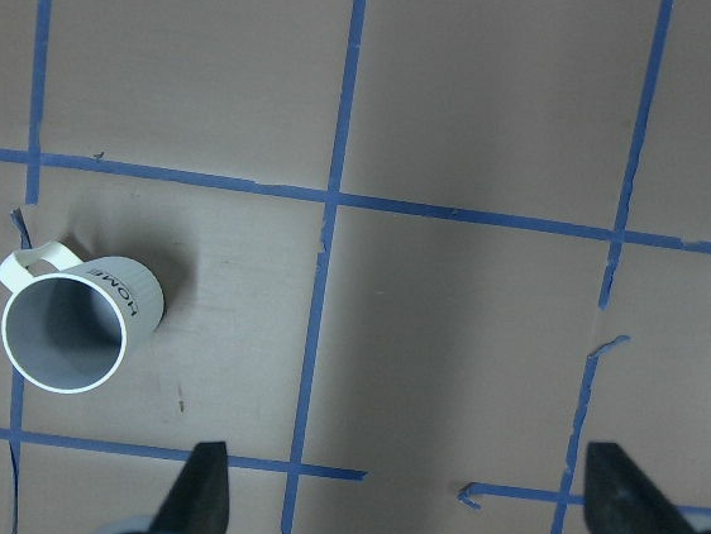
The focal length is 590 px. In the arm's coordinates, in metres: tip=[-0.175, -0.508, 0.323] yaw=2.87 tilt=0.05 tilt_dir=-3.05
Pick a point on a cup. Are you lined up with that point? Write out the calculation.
Cup: pixel (72, 320)
Spot straight below the gripper: (357, 277)
Offset right in the picture ≈ -0.232 m
Offset up in the picture ≈ -0.027 m
Picture right, in the arm's axes = (cos(yaw), sin(yaw)) = (cos(2.87), sin(2.87)) = (-0.963, 0.268)
Picture up, in the arm's axes = (-sin(yaw), cos(yaw)) = (-0.268, -0.963)
Move = offset right * picture right + offset up * picture up = -0.232 * (-0.963, 0.268) + (-0.027) * (-0.268, -0.963) = (0.231, -0.036) m
Target = tip + move = (-0.175, -0.508) + (0.231, -0.036) = (0.056, -0.544) m
Length of the move = sqrt(0.231^2 + (-0.036)^2) = 0.234 m
Lined up (within 0.02 m)? 0.234 >= 0.02, so no
